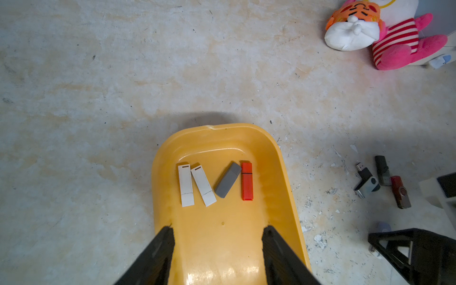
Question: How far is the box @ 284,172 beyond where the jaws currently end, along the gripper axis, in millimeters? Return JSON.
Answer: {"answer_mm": 104}

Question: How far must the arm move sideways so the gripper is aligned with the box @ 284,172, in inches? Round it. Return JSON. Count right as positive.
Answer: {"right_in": 3}

